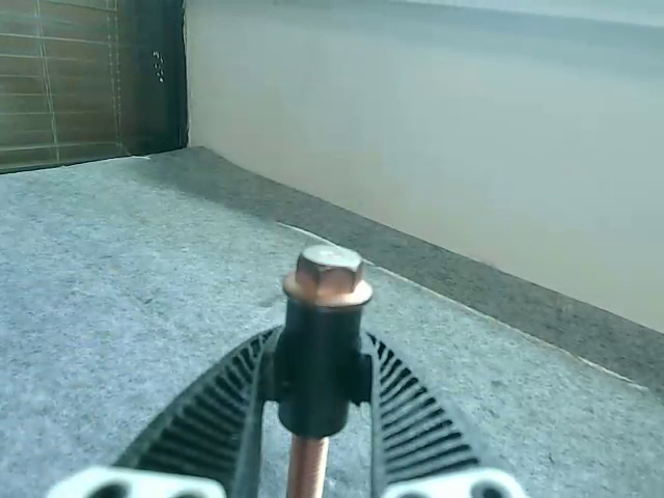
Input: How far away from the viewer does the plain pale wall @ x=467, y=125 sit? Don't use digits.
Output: Forty-eight centimetres
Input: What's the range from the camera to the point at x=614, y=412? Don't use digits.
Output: Thirty-two centimetres
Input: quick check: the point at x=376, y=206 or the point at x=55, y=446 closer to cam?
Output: The point at x=55, y=446
